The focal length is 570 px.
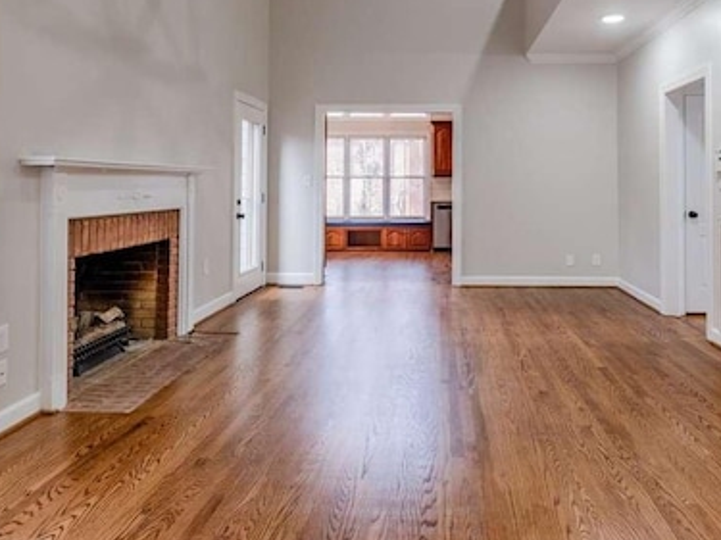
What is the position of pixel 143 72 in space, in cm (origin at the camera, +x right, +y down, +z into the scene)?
(-144, -135, 401)

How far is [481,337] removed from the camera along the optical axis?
4.36 metres

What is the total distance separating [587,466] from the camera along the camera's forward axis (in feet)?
7.48

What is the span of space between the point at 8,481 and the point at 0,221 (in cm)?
113

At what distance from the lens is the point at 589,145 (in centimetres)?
626

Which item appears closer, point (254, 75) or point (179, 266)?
point (179, 266)

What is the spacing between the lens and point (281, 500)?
216 cm

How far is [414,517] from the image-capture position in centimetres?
199

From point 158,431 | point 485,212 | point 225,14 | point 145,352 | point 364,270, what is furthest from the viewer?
point 364,270

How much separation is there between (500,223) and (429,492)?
480 cm

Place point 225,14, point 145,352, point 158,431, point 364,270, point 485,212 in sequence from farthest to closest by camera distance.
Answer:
1. point 364,270
2. point 485,212
3. point 225,14
4. point 145,352
5. point 158,431

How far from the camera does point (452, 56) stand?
639cm

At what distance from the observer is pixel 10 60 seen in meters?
2.80

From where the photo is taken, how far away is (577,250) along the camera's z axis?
6.42m

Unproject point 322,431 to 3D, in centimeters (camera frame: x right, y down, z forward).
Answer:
(-16, 74, 276)

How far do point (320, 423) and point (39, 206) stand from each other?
176 centimetres

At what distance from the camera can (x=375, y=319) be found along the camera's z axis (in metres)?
5.04

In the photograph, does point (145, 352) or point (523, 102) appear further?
point (523, 102)

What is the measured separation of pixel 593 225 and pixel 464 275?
161cm

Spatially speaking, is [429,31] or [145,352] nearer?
[145,352]

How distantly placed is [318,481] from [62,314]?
1.74m

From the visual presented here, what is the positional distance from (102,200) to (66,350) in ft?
2.83

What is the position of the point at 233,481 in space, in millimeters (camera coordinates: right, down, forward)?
(-461, 793, 2326)
